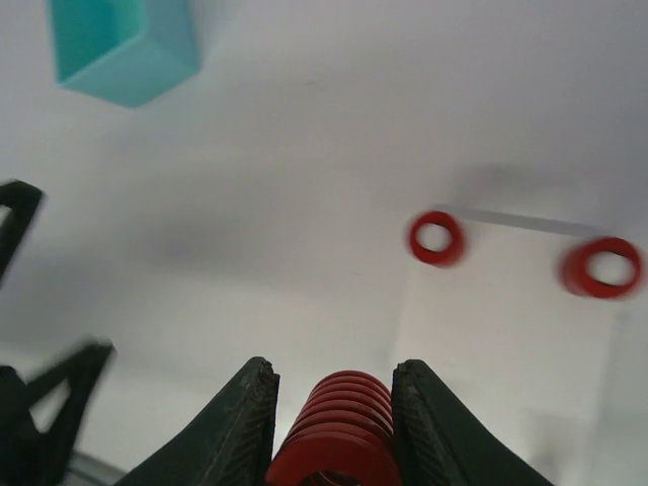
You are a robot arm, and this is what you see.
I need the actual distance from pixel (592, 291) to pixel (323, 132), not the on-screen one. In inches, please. 8.6in.
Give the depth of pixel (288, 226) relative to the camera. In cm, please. 32.4cm.
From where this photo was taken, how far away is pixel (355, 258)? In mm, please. 300mm.
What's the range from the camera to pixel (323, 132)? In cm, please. 32.1cm.
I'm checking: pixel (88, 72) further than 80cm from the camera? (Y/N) N.
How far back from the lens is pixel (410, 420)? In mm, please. 74mm.
